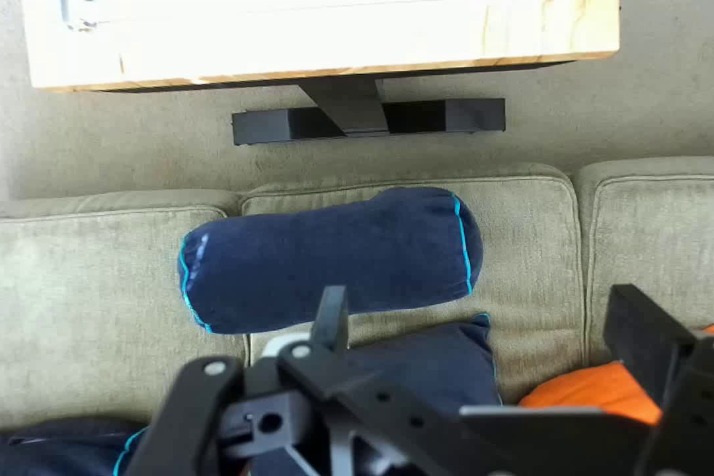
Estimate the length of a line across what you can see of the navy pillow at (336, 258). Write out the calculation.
Real size: about 41.0 cm
Edge pixels: (180, 283), (479, 236)
Size in pixels = sqrt((479 - 180)^2 + (283 - 236)^2) = 303 px
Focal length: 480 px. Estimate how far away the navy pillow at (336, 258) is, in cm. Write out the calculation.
Distance from the camera = focal length * real size / size in pixels = 480 * 41.0 / 303 = 65.0 cm
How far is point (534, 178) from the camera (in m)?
0.796
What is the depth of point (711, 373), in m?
0.100
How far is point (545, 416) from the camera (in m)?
0.096
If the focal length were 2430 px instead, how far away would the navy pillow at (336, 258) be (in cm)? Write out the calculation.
Distance from the camera = focal length * real size / size in pixels = 2430 * 41.0 / 303 = 328.8 cm
